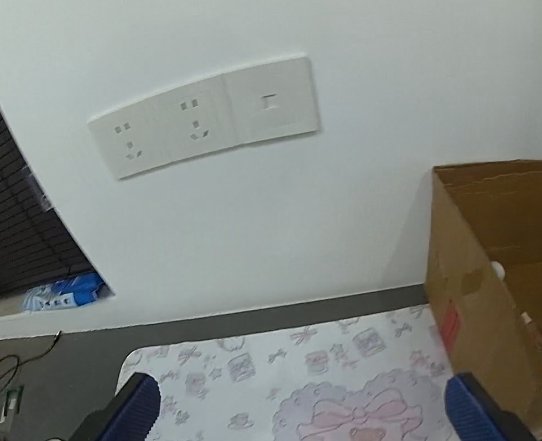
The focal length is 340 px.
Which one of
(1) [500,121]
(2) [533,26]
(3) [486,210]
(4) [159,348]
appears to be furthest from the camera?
(4) [159,348]

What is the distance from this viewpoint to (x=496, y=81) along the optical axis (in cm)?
29.9

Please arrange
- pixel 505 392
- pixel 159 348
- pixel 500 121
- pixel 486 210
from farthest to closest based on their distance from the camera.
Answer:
pixel 159 348 > pixel 486 210 > pixel 500 121 > pixel 505 392

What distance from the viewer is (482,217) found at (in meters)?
0.401

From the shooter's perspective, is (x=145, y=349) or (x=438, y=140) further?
(x=145, y=349)

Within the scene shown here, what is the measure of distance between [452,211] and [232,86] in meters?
0.259

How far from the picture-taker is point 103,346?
1.836ft

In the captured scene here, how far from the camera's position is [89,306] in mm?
551

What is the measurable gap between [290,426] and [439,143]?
1.298 ft

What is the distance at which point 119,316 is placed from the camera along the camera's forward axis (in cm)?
57.0

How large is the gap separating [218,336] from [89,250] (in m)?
0.247

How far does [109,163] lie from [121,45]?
145mm

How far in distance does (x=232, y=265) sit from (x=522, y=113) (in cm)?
44.4

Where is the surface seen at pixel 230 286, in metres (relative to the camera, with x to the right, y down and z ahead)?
(-0.063, 0.101, 0.515)

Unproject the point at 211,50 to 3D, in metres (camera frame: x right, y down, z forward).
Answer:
(-0.061, -0.171, 0.306)

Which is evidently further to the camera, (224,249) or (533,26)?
(224,249)

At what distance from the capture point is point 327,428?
1.176 feet

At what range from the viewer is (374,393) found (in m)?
0.380

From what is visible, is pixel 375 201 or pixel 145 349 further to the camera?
pixel 145 349

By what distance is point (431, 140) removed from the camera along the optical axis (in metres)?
0.356

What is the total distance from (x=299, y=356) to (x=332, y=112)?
1.074 feet

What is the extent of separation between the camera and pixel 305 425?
369 millimetres

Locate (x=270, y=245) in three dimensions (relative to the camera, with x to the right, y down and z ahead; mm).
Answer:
(-1, 34, 462)
